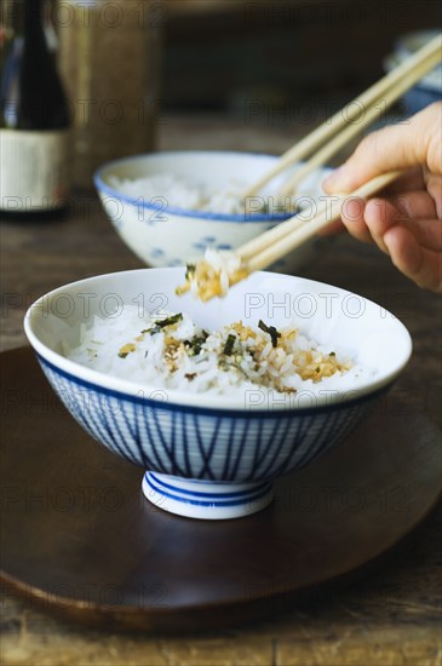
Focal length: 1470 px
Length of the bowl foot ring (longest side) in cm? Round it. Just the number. 4
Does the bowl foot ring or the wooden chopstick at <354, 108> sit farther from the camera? wooden chopstick
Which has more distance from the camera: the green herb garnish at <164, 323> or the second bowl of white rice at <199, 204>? second bowl of white rice
